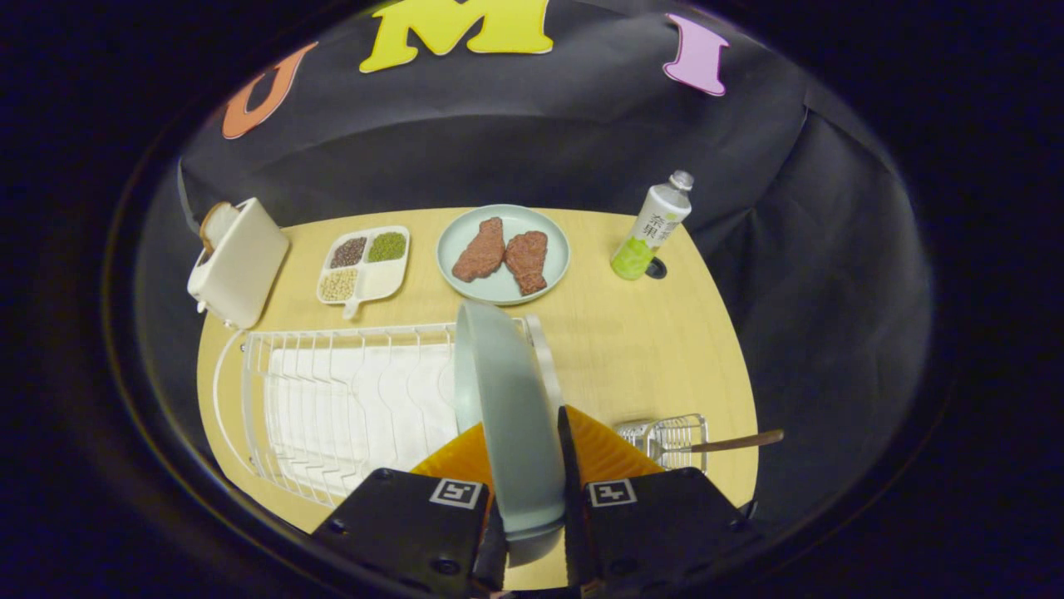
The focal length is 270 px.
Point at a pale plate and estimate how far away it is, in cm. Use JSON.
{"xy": [496, 289], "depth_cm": 39.6}
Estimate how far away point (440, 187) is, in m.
0.512
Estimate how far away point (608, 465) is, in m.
0.082
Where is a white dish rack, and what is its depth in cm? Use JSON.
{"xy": [349, 389], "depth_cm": 26.8}
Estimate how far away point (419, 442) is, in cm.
25.1
